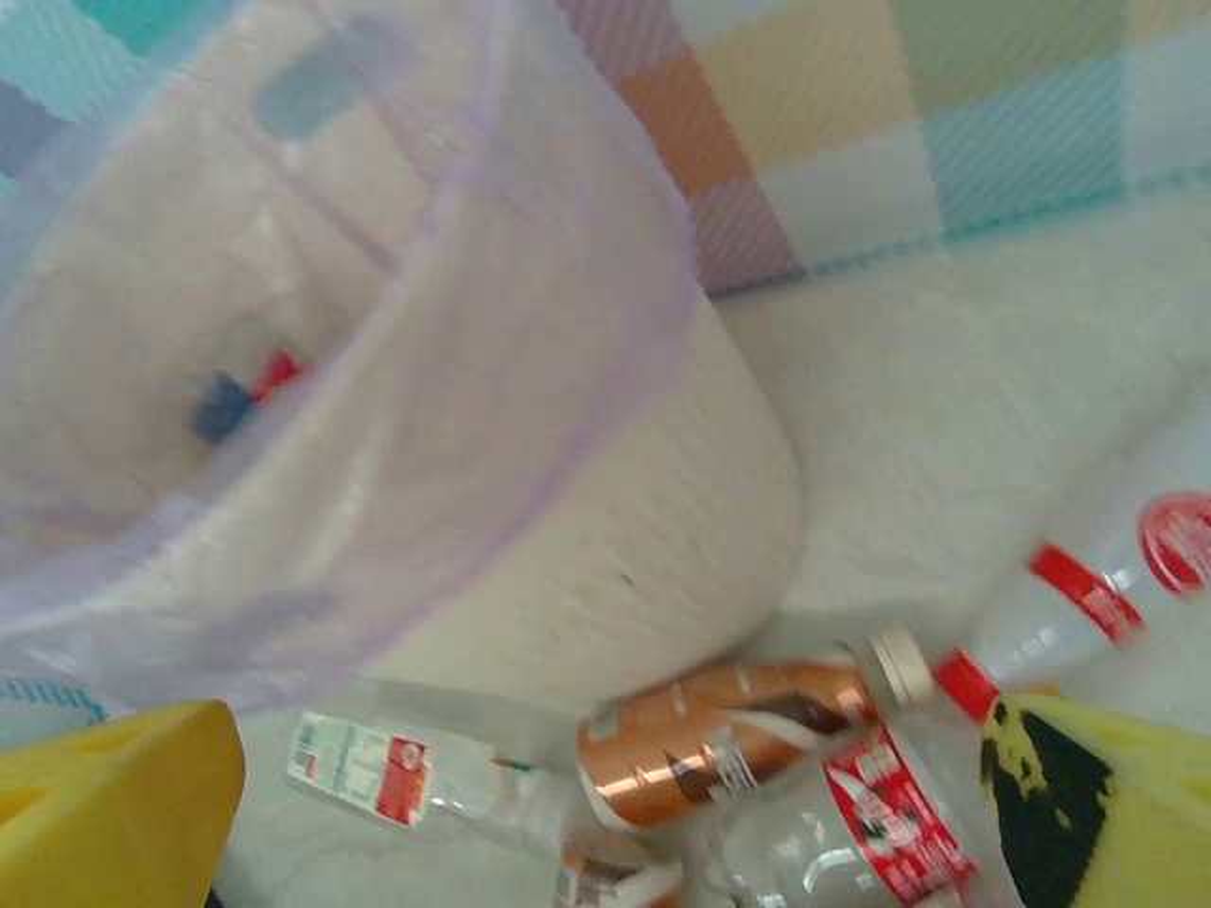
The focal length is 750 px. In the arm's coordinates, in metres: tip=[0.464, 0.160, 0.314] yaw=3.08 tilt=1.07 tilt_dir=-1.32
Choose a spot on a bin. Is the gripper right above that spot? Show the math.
Bin: at (625, 513)
Going straight down, the gripper lands at: (926, 836)
Offset right in the picture ≈ -0.053 m
Offset up in the picture ≈ 0.089 m
Picture right, in the arm's axes = (cos(yaw), sin(yaw)) = (cos(3.08), sin(3.08)) = (-0.998, 0.062)
Picture up, in the arm's axes = (-sin(yaw), cos(yaw)) = (-0.062, -0.998)
Move = offset right * picture right + offset up * picture up = -0.053 * (-0.998, 0.062) + 0.089 * (-0.062, -0.998) = (0.047, -0.092) m
Target = tip + move = (0.464, 0.160) + (0.047, -0.092) = (0.511, 0.068) m
Distance to move = sqrt(0.047^2 + (-0.092)^2) = 0.103 m
Lined up (within 0.02 m)? 0.103 >= 0.02, so no
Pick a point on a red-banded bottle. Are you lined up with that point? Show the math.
Red-banded bottle: at (1088, 589)
Going straight down, the gripper lands at: (926, 836)
Offset right in the picture ≈ 0.077 m
Offset up in the picture ≈ 0.084 m
Picture right, in the arm's axes = (cos(yaw), sin(yaw)) = (cos(3.08), sin(3.08)) = (-0.998, 0.062)
Picture up, in the arm's axes = (-sin(yaw), cos(yaw)) = (-0.062, -0.998)
Move = offset right * picture right + offset up * picture up = 0.077 * (-0.998, 0.062) + 0.084 * (-0.062, -0.998) = (-0.082, -0.079) m
Target = tip + move = (0.464, 0.160) + (-0.082, -0.079) = (0.382, 0.081) m
Distance to move = sqrt((-0.082)^2 + (-0.079)^2) = 0.114 m
Lined up (within 0.02 m)? 0.114 >= 0.02, so no
